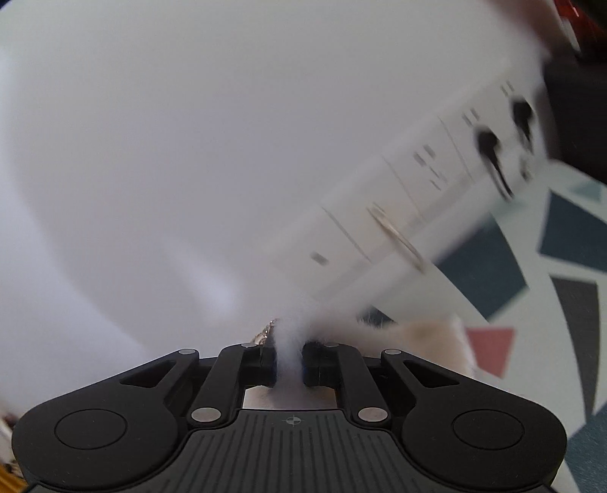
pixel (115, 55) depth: 0.213 metres.
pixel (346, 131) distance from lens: 0.277 metres.
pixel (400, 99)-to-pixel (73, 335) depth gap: 0.142 metres.
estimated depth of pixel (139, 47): 0.214 metres.
